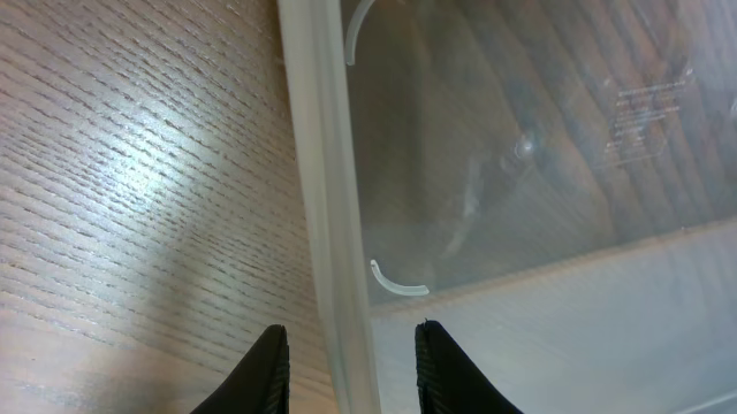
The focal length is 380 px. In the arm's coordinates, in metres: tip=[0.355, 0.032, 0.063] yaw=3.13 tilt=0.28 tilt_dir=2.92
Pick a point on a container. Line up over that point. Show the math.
Container: at (515, 124)
Going straight down, the gripper lands at: (321, 202)
Error right in the picture ≈ 0.086 m
Error up in the picture ≈ 0.029 m
Picture right, in the arm's axes = (cos(yaw), sin(yaw)) = (cos(3.13), sin(3.13)) = (-1.000, 0.012)
Picture up, in the arm's axes = (-sin(yaw), cos(yaw)) = (-0.012, -1.000)
Move = error right * picture right + error up * picture up = 0.086 * (-1.000, 0.012) + 0.029 * (-0.012, -1.000) = (-0.086, -0.028) m
New position = tip + move = (0.355, 0.032) + (-0.086, -0.028) = (0.269, 0.004) m
Distance to move = sqrt((-0.086)^2 + (-0.028)^2) = 0.090 m
Lined up already (within 0.02 m)? 0.090 >= 0.02, so no
